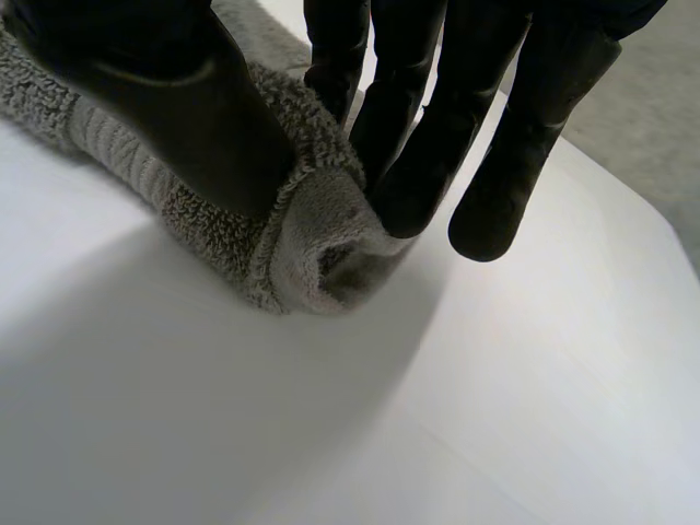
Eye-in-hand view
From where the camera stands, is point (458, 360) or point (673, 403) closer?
point (458, 360)

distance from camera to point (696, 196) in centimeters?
around 53.4 centimetres

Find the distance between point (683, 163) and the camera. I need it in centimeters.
around 52.3 centimetres

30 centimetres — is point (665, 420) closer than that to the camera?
yep

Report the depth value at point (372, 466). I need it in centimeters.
around 13.5 centimetres

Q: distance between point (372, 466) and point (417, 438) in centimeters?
around 2.0 centimetres

